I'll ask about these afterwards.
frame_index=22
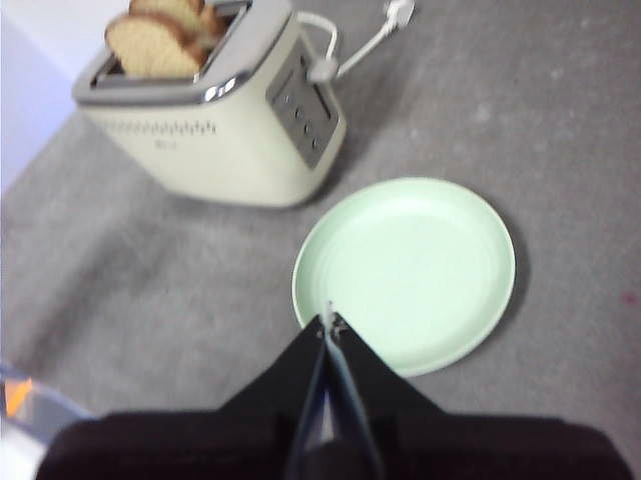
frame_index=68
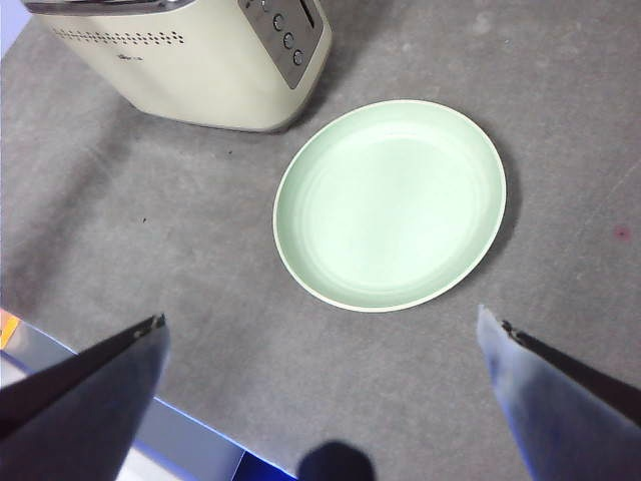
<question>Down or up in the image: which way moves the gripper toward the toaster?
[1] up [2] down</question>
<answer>1</answer>
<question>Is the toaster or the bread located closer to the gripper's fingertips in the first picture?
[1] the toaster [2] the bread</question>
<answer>1</answer>
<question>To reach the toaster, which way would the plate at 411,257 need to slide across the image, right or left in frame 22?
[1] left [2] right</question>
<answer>1</answer>
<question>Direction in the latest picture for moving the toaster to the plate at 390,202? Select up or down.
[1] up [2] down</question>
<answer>2</answer>
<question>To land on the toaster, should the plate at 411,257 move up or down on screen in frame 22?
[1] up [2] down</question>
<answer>1</answer>
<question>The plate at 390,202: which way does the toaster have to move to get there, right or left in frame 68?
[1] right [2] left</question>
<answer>1</answer>
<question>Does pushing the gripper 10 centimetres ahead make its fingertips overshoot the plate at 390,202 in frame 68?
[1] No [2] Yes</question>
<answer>1</answer>
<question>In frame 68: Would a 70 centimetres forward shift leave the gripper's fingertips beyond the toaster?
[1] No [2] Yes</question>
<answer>2</answer>
